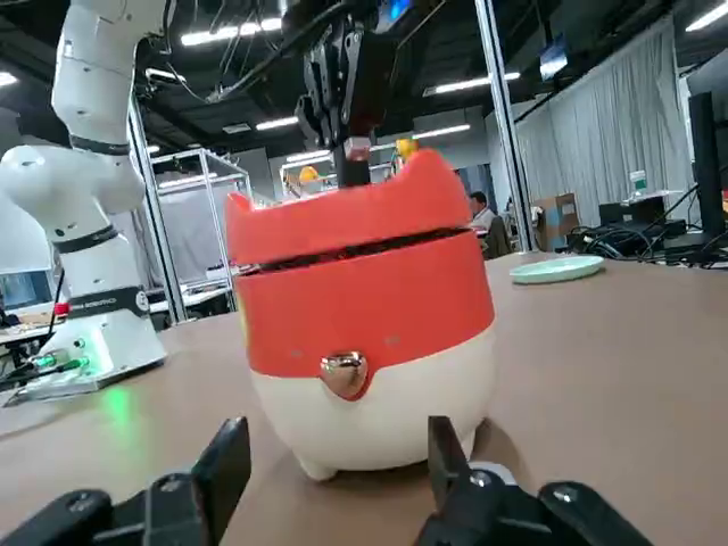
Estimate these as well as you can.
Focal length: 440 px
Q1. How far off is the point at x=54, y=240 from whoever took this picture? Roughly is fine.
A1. 70 cm from the camera.

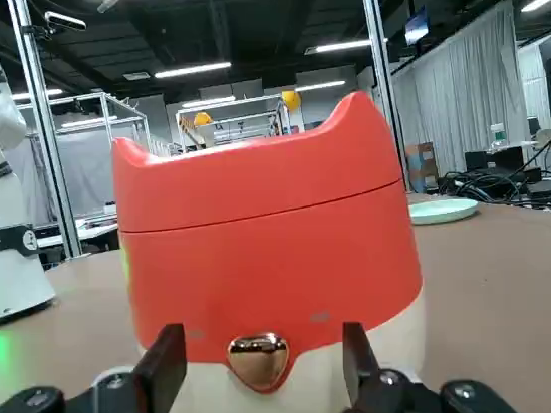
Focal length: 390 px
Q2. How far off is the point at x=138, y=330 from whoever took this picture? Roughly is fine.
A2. 20 cm from the camera.

